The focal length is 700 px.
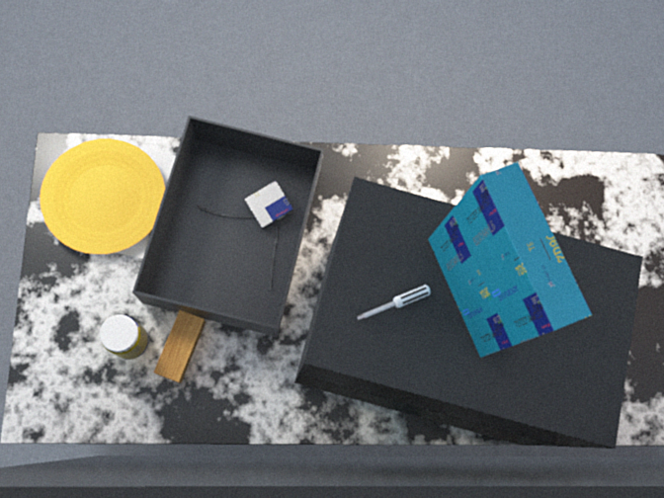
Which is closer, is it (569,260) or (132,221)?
(569,260)

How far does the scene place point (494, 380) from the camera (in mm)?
1092

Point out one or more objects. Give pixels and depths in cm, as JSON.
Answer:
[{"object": "box", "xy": [505, 264], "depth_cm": 88.2}, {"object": "screwdriver", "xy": [399, 300], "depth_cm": 109.4}, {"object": "block", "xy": [180, 347], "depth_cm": 144.6}, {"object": "jar", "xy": [124, 337], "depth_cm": 136.3}]

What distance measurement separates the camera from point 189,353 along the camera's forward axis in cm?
144.5

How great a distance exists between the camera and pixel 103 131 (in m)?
2.56

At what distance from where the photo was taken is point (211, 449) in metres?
2.31

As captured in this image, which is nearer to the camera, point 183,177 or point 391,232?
point 391,232

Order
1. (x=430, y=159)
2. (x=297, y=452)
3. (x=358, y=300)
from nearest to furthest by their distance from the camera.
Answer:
1. (x=358, y=300)
2. (x=430, y=159)
3. (x=297, y=452)

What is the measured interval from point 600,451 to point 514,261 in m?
1.85

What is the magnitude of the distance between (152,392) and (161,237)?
329 millimetres

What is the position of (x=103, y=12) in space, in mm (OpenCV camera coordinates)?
(-881, -911, 2686)

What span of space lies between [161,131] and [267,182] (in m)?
1.13

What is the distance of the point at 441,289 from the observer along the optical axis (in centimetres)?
112.3

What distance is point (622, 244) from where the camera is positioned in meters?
1.64

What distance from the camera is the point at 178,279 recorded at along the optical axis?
5.001 feet

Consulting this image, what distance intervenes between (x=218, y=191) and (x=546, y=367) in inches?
32.54

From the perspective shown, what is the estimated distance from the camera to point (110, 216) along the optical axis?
1.54 metres

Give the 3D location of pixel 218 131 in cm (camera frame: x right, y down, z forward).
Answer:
(-24.9, -25.7, 153.4)
